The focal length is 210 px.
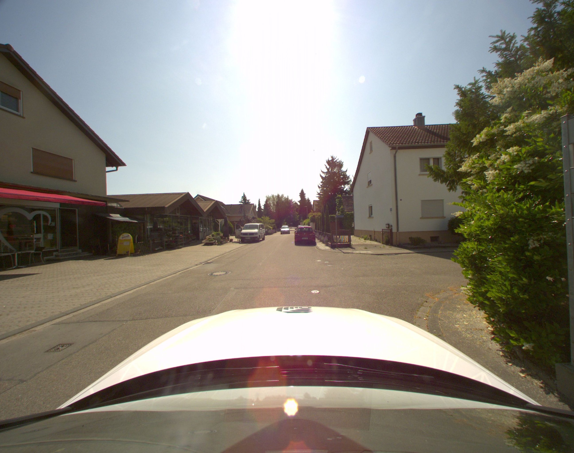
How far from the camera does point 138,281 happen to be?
6.86 m

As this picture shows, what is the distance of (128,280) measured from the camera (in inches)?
277

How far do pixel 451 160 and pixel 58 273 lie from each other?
1323 centimetres

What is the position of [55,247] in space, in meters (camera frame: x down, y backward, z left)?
(1.29, -12.38, 13.57)

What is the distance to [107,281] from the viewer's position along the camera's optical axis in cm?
698

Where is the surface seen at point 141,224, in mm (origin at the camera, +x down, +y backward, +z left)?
(-53, -15696, 10935)

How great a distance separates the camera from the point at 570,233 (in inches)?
69.8

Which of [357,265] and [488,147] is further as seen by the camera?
[357,265]

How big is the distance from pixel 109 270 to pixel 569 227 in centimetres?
1222

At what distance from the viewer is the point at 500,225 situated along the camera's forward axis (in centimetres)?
238

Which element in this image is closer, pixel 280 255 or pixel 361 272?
pixel 361 272

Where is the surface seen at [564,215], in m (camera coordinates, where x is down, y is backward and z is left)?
(-0.08, -1.81, -2.30)

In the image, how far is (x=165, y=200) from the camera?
1729 cm

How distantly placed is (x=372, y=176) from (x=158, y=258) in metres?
16.3

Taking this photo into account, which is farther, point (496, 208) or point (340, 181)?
point (340, 181)

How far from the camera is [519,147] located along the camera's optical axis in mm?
2545

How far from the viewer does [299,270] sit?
7.49 meters

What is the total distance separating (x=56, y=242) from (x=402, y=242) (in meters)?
23.0

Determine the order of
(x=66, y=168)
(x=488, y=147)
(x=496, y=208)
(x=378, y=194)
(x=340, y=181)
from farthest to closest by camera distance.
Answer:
1. (x=340, y=181)
2. (x=378, y=194)
3. (x=66, y=168)
4. (x=488, y=147)
5. (x=496, y=208)

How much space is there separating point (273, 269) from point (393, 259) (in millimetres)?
5261

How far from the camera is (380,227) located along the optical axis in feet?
53.4

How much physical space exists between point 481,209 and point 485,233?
0.28 metres

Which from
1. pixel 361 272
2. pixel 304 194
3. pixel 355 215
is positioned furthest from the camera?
pixel 304 194
